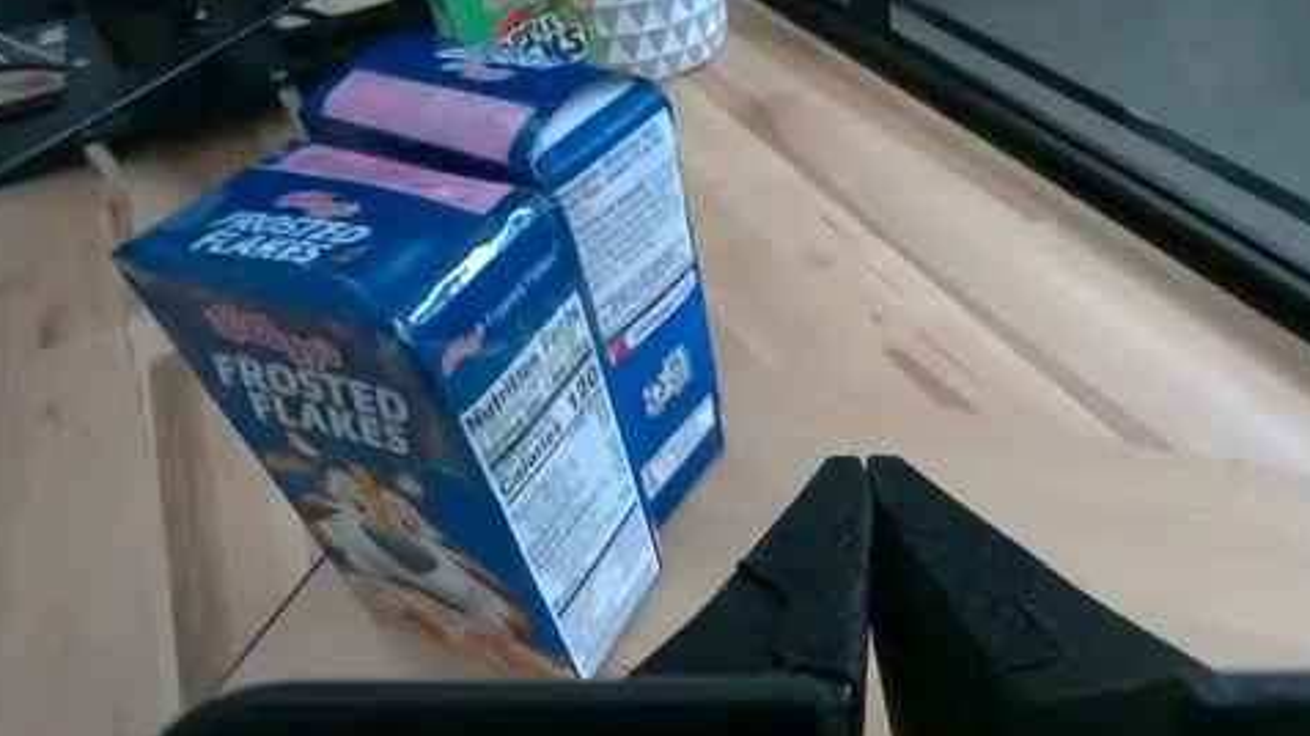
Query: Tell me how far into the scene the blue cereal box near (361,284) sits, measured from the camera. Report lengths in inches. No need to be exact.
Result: 6 in
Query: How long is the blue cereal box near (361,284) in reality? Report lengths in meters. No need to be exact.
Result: 0.14 m
